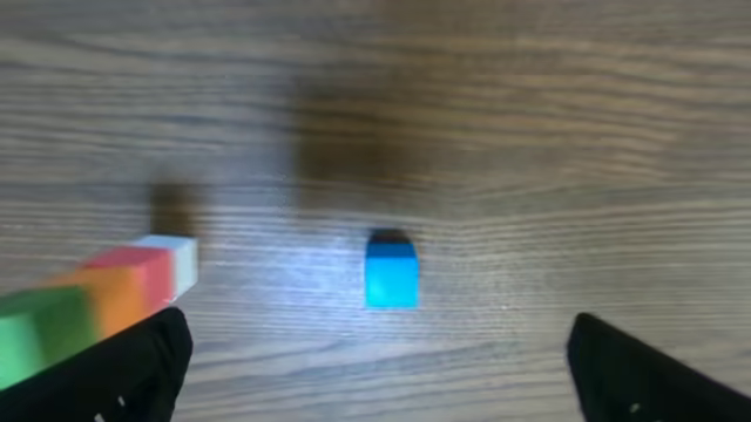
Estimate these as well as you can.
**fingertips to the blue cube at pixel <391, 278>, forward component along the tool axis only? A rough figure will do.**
8 cm

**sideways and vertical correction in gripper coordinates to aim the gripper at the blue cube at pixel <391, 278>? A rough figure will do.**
right: 1 cm / down: 4 cm

